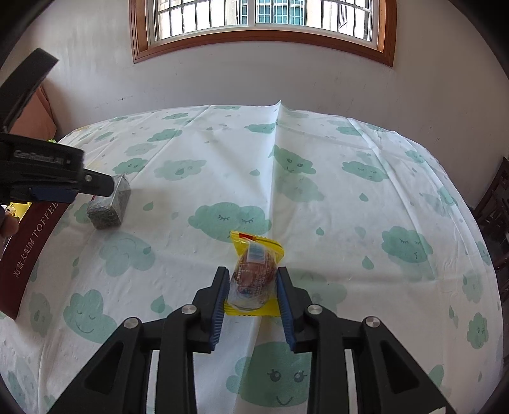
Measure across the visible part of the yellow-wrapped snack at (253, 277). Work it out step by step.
True size ≈ 4.9 cm
Endpoints: (251, 315), (257, 235)
Size in pixels = √((257 − 251)² + (315 − 235)²) = 80 px
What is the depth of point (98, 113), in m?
1.099
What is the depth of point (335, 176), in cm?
21.5
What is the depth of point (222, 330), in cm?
10.8
